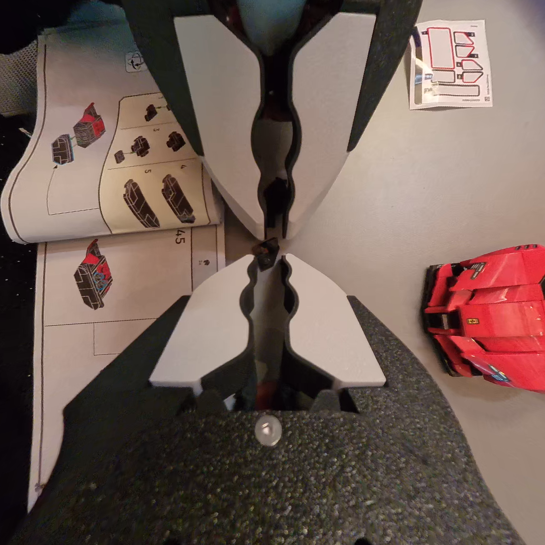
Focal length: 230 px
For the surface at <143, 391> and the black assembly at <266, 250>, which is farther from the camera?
The black assembly at <266, 250>
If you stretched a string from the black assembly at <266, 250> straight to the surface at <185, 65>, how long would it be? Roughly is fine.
About 0.09 m
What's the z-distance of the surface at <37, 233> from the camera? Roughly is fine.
About 0.14 m
